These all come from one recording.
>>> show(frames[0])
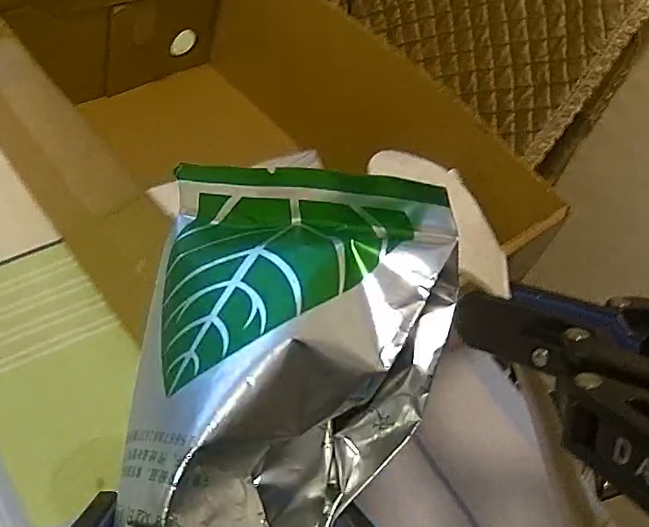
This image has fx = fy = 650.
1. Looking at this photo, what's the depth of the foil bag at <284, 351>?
124 mm
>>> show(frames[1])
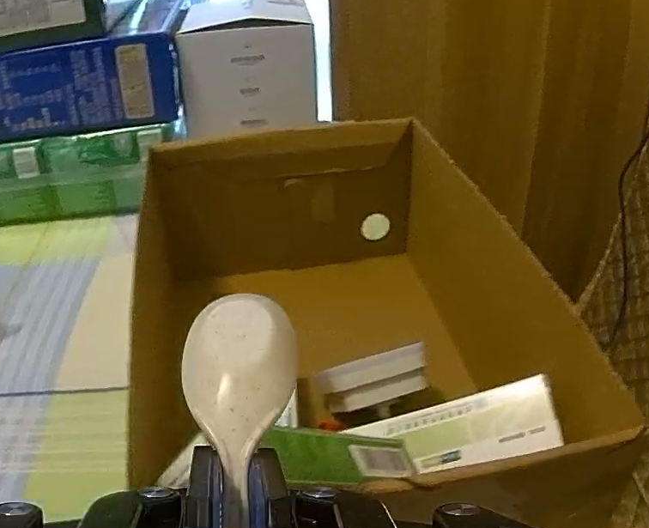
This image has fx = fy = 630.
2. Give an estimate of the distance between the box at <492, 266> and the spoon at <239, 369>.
270 mm
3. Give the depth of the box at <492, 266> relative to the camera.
392 mm
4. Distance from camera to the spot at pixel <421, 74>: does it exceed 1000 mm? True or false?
false
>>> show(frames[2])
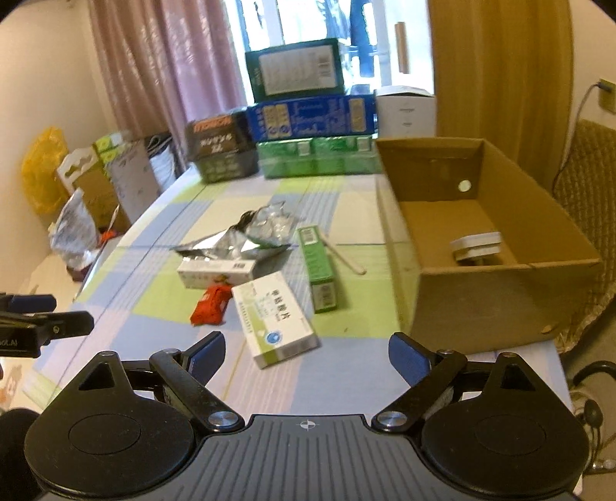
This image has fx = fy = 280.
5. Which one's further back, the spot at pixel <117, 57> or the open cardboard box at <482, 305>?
the spot at pixel <117, 57>
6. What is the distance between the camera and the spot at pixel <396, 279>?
329 mm
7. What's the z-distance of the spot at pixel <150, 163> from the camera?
1376 mm
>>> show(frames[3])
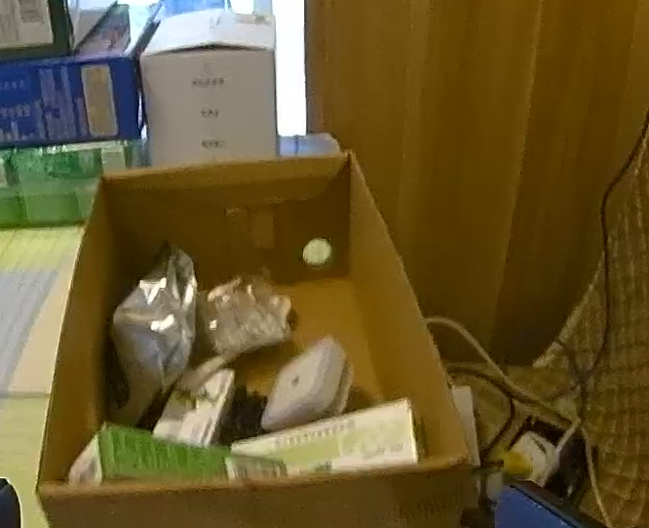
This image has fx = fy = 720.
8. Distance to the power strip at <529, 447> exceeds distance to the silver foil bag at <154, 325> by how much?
300 mm
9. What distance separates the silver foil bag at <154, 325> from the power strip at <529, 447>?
512 mm
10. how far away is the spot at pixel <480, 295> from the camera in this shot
1111 mm
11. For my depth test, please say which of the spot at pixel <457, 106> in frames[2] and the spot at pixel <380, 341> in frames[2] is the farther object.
the spot at pixel <457, 106> in frames[2]
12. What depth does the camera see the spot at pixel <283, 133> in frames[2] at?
592 mm
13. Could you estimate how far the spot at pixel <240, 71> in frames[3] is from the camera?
688 mm
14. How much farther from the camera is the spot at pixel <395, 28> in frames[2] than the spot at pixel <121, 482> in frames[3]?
450 mm
